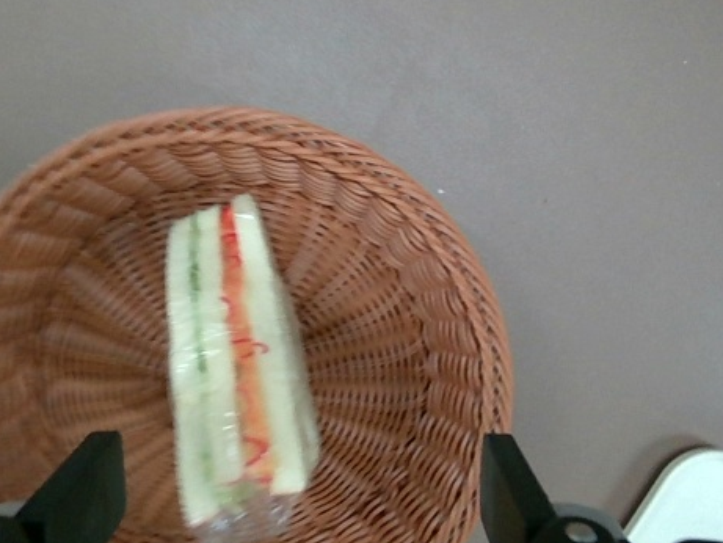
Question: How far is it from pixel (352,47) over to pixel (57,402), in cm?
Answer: ~26 centimetres

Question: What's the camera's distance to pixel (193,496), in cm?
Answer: ~23 centimetres

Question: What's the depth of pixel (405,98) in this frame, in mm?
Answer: ~340 millimetres

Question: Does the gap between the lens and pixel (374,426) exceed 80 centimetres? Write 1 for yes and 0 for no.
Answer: 0

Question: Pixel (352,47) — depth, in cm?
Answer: ~33 centimetres

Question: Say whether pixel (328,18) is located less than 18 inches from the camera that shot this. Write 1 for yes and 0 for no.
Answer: 1

